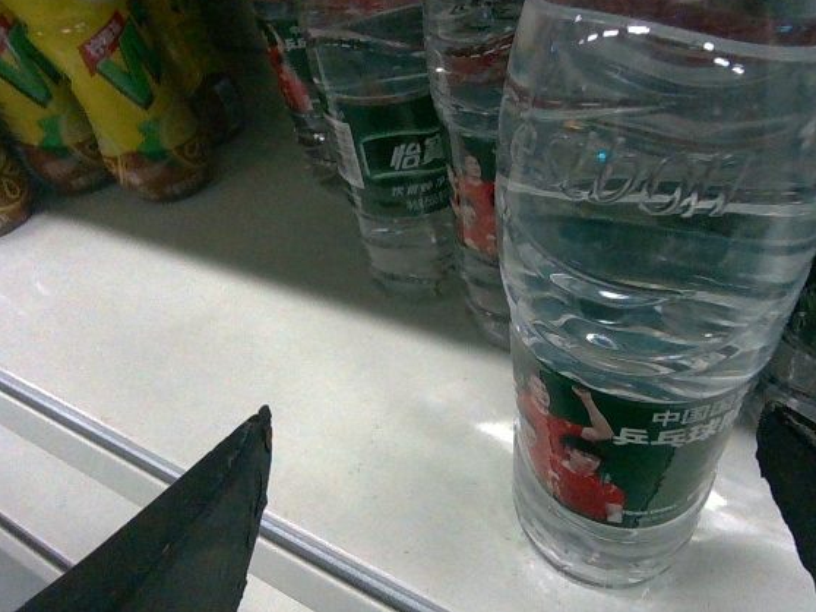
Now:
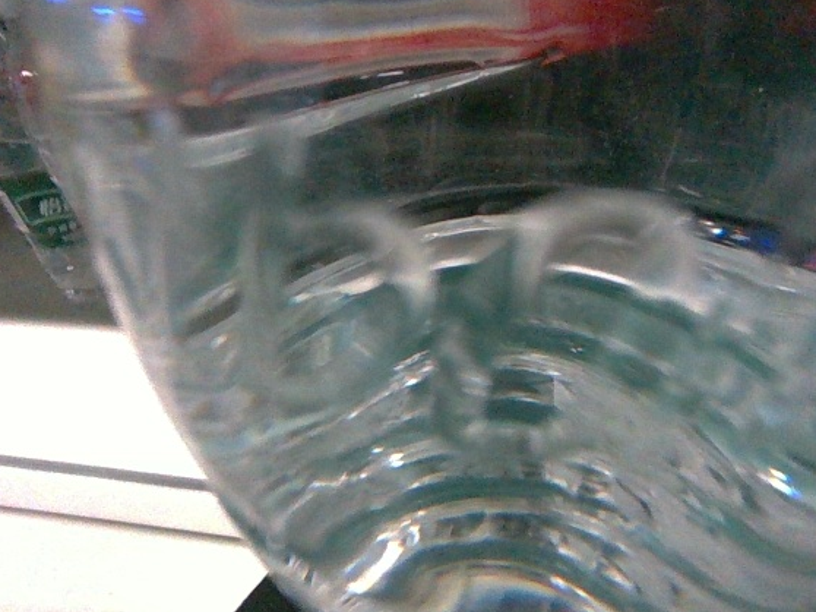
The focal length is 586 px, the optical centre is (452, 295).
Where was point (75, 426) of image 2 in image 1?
[409, 521]
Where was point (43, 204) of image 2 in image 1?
[397, 151]
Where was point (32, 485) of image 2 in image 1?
[345, 600]
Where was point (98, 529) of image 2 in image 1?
out of view
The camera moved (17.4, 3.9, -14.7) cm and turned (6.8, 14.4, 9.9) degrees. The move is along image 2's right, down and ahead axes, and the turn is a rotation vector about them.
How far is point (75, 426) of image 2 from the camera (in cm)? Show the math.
Match in image 1: (409, 521)
Lens distortion: small
Without the rotation = (409, 521) rotated by (-6.8, -14.4, -9.9) degrees = (300, 636)
Disparity in x = 300 - 75 = 225 px
Pixels from centre = 300 - 452 = -152 px
Depth = (focal length * move right - pixels from centre * move ahead) / disparity = (586 * 17.4 - (-152) * (-14.7)) / 225 = (10196.4 - 2234.4) / 225 = 7962 / 225 = 35.4 cm
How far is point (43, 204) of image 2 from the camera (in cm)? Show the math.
Match in image 1: (397, 151)
Lens distortion: small
Without the rotation = (397, 151) rotated by (-6.8, -14.4, -9.9) degrees = (225, 241)
Disparity in x = 225 - 43 = 182 px
Pixels from centre = 225 - 452 = -227 px
Depth = (focal length * move right - pixels from centre * move ahead) / disparity = (586 * 17.4 - (-227) * (-14.7)) / 182 = (10196.4 - 3336.9) / 182 = 6859.5 / 182 = 37.7 cm
